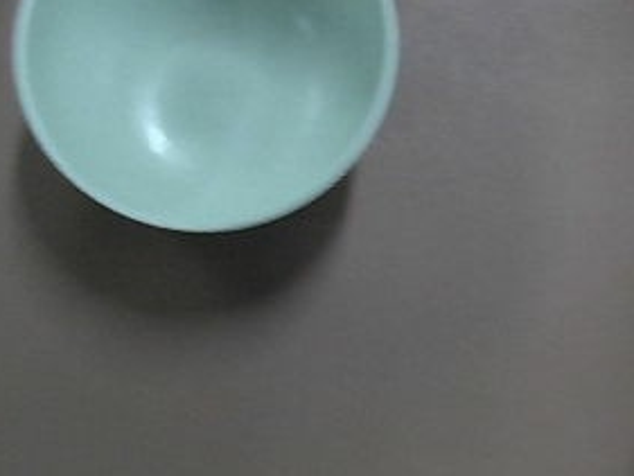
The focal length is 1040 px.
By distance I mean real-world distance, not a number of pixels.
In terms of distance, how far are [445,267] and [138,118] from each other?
0.135m

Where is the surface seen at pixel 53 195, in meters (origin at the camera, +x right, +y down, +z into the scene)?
(-0.106, -0.017, 0.422)

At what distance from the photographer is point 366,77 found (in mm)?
391

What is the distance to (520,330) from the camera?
0.413 metres

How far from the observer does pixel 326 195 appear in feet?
1.389

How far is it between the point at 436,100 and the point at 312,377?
4.87 inches

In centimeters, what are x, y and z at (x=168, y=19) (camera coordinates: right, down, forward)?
(-5.9, -8.6, 42.6)

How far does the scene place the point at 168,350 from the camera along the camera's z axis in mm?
409

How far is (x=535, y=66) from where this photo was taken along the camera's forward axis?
0.435 metres

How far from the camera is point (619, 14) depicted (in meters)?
0.441

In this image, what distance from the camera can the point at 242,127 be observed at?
422 mm

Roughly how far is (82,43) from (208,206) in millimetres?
77

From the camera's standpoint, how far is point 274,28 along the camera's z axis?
1.405 ft

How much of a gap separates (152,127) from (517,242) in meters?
0.152

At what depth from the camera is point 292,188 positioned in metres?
0.399

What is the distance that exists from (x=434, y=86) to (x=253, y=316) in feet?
0.391

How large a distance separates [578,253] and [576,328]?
1.18 inches

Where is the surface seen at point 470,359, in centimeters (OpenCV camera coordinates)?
(6.1, 4.8, 41.0)
